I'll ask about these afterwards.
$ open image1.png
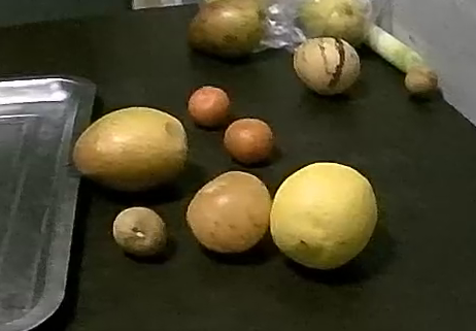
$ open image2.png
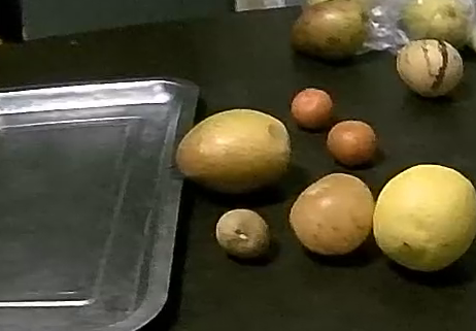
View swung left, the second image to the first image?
no
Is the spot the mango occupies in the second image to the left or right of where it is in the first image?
right
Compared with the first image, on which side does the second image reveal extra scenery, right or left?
left
